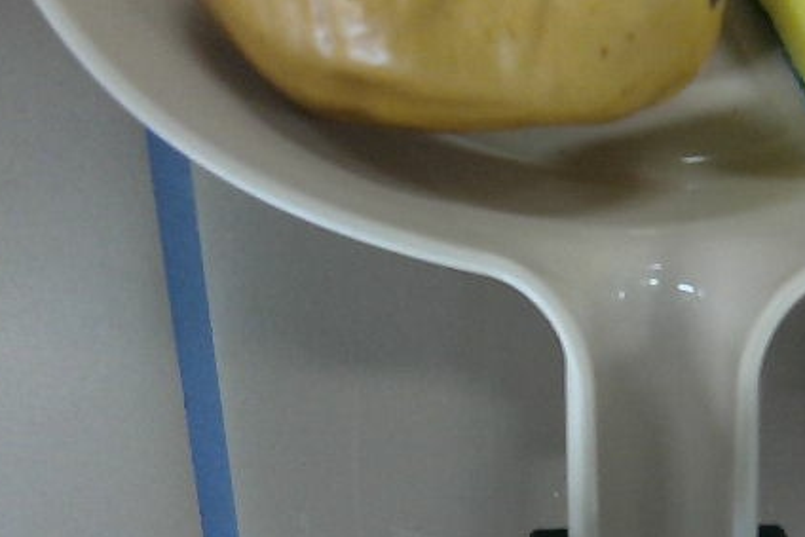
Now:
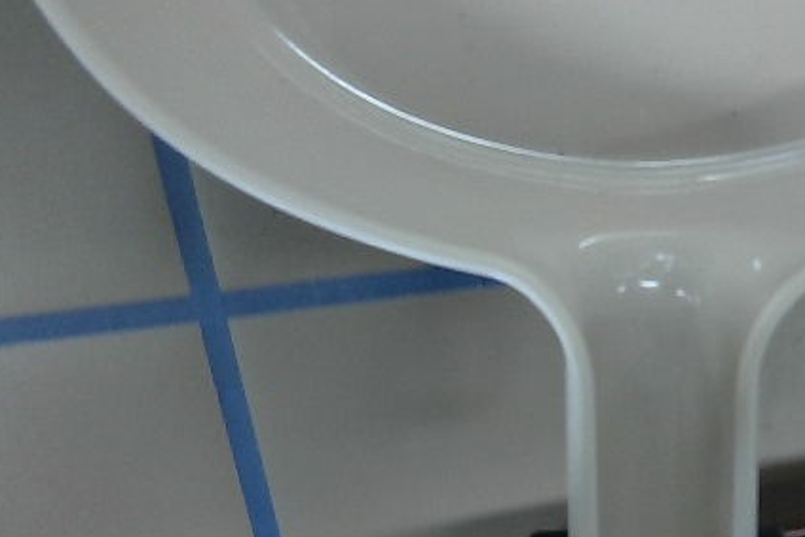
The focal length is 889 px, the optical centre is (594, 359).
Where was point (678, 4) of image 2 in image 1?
out of view
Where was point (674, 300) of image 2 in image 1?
moved
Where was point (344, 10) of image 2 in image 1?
out of view
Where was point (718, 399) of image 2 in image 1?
moved
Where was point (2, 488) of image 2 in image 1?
out of view
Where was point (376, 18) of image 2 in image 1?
out of view
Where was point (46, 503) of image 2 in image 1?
out of view
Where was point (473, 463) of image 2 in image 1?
out of view
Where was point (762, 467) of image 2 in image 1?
out of view
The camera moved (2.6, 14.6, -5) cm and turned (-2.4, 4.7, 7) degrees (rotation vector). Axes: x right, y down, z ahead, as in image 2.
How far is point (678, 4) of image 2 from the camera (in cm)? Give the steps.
In image 1: out of view, so can't triangulate
Depth ≈ 18.7 cm
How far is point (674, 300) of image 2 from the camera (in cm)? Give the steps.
In image 1: it moved, so can't triangulate
Depth ≈ 15.4 cm
